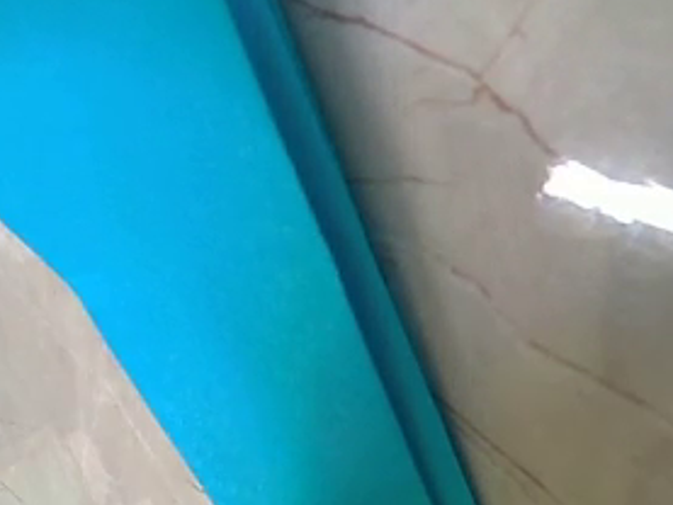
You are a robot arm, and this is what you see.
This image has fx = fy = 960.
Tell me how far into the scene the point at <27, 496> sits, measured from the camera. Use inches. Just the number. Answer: 6.2
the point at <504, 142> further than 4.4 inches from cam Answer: No
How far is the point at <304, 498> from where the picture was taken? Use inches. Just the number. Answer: 3.3
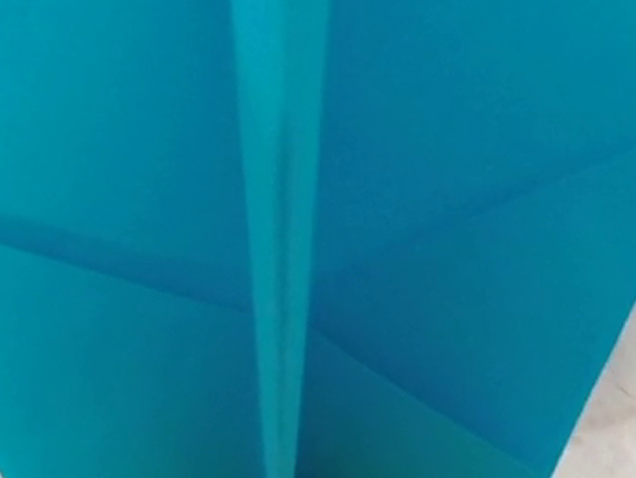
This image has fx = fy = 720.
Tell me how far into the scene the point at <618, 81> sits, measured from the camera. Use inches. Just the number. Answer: 4.3
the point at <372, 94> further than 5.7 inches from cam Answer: No
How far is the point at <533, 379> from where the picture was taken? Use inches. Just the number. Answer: 4.4
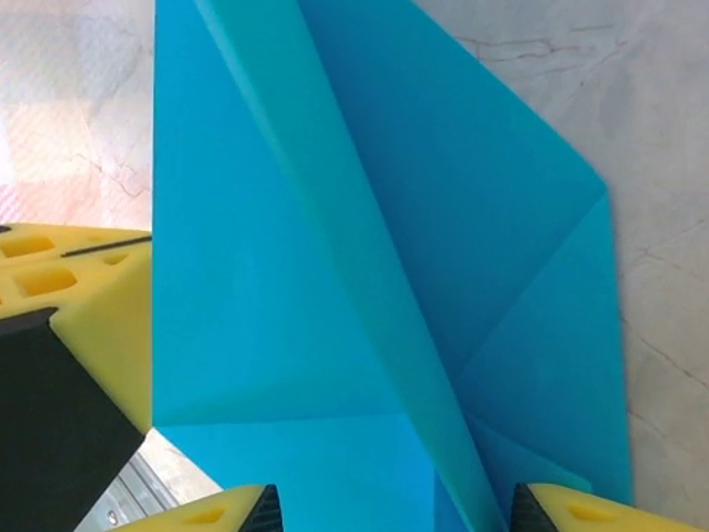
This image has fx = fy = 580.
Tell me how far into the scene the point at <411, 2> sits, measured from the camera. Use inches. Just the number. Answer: 3.8
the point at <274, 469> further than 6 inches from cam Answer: No
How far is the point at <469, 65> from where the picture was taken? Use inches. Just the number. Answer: 3.6
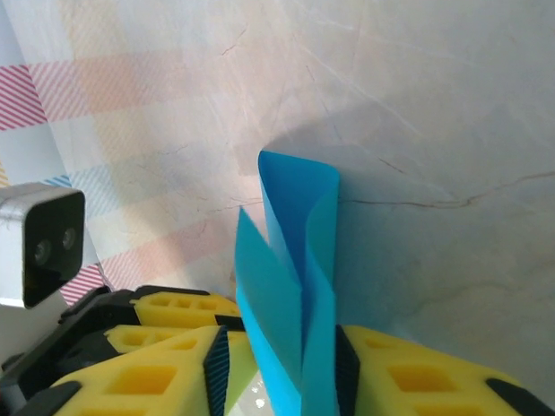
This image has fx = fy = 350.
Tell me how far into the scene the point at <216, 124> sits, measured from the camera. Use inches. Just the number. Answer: 5.4
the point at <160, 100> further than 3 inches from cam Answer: Yes
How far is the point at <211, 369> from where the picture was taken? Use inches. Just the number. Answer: 2.9
